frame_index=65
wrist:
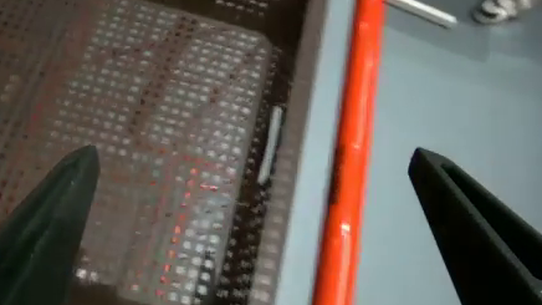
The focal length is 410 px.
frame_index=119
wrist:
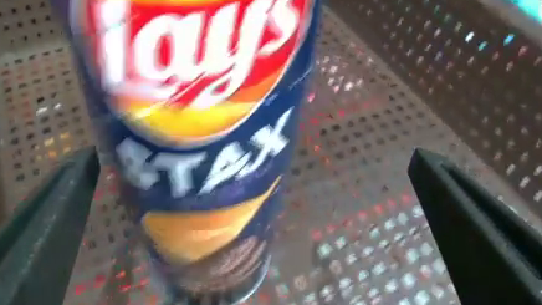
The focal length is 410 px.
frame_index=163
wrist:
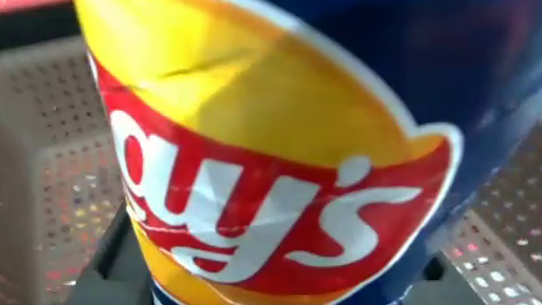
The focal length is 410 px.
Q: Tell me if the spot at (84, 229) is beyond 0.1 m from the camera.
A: yes
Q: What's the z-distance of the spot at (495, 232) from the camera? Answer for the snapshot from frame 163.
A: 0.287 m
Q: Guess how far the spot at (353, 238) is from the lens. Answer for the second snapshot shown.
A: 0.245 m
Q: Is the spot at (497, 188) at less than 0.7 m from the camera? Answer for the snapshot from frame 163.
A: yes
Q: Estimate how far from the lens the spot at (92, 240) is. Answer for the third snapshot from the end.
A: 0.333 m
